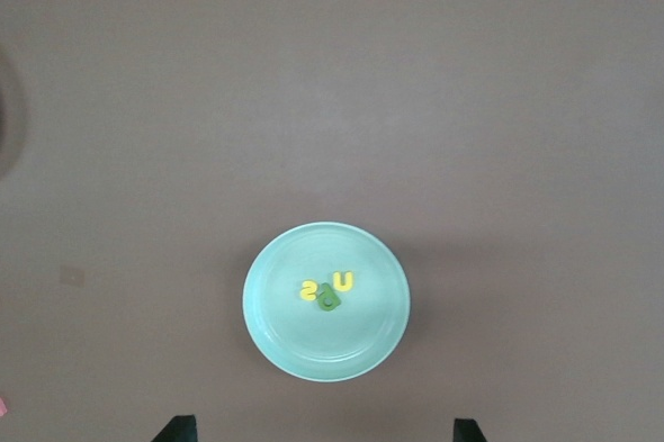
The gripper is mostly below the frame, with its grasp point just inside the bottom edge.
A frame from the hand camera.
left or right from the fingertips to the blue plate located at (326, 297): left
